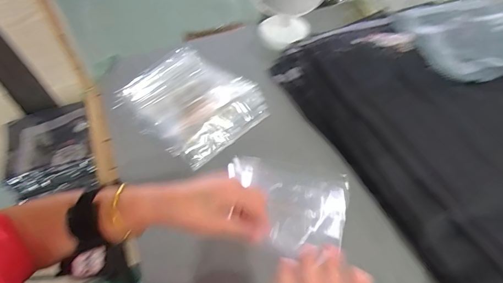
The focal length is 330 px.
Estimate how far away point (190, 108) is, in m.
0.716
